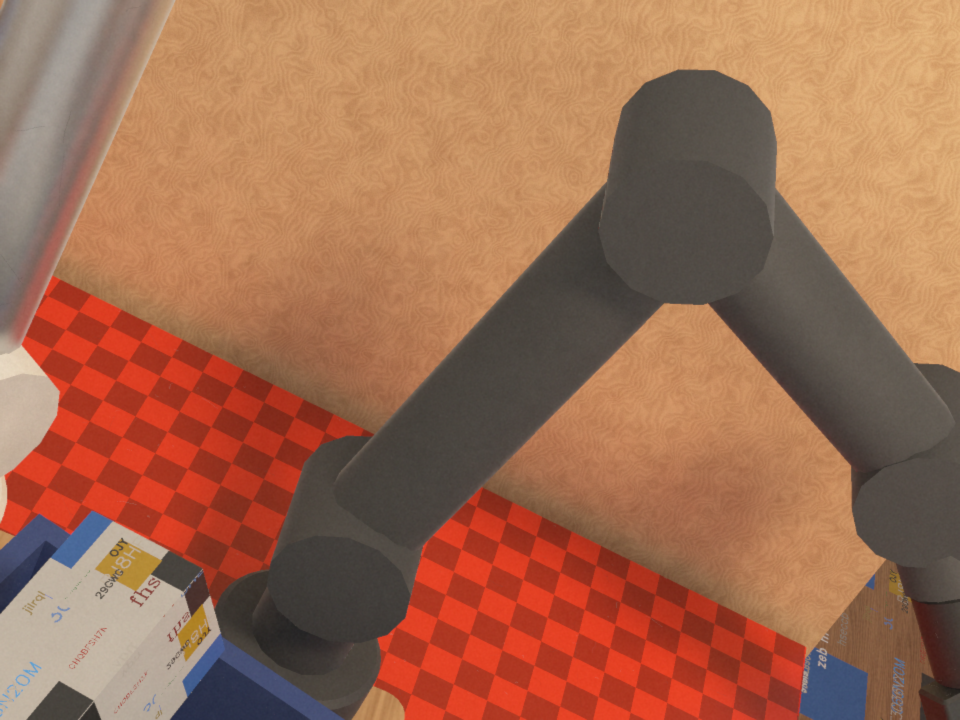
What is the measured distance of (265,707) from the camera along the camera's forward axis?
1027mm

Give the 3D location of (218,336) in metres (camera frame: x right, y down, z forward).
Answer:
(-0.181, -0.016, 1.328)

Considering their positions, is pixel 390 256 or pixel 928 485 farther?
pixel 390 256

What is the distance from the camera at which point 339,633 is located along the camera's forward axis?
41.30 inches

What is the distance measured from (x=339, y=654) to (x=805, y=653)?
1.320 ft

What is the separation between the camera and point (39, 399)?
1.02 meters

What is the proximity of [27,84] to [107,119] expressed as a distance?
4.3 cm

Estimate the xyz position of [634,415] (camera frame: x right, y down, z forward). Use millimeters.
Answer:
(104, 37, 1290)

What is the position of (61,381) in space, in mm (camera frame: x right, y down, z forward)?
(-270, 14, 1238)

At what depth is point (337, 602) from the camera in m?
1.03

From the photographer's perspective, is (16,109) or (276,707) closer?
(16,109)

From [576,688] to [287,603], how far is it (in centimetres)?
26.2

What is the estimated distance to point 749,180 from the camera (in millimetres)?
849

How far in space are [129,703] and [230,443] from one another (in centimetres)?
39.0

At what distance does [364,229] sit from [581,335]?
359 millimetres

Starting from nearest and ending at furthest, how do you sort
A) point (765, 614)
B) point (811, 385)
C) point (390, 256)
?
point (811, 385)
point (390, 256)
point (765, 614)

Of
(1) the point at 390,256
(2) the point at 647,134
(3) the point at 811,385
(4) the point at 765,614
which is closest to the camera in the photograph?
(2) the point at 647,134

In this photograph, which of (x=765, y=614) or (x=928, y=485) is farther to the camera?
(x=765, y=614)

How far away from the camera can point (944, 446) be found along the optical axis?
1017 mm

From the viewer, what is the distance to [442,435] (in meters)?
0.98

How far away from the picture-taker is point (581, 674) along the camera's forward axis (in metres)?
1.24

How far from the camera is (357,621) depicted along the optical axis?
1042 millimetres

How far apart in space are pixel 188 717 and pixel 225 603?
78 millimetres
